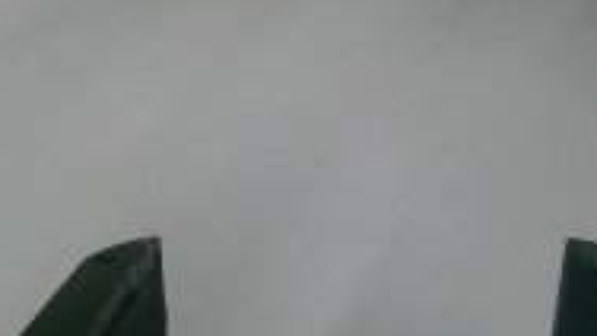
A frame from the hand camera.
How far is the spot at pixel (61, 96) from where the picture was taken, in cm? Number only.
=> 25.3
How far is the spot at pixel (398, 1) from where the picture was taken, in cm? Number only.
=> 28.8
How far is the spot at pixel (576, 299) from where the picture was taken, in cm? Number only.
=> 9.5
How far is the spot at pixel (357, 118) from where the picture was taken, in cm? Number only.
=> 25.0
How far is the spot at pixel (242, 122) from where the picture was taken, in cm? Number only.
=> 24.7
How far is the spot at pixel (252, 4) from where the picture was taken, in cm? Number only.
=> 28.5
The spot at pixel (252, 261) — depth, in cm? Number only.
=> 21.3
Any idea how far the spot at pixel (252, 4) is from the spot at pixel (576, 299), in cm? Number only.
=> 21.5
